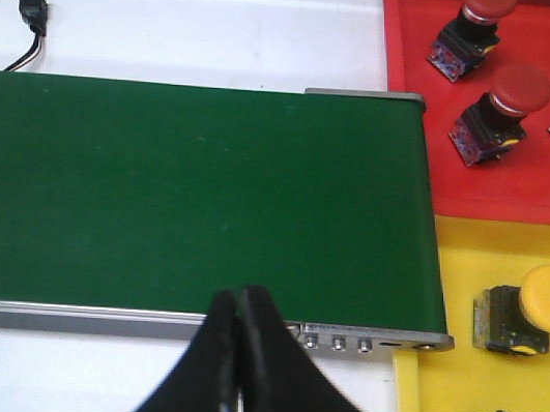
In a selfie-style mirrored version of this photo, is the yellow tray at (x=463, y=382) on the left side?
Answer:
Yes
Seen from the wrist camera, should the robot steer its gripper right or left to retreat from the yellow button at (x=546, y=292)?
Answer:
Left
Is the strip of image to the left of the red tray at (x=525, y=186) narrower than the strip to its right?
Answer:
No
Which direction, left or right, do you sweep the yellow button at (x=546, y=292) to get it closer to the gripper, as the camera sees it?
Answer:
Left
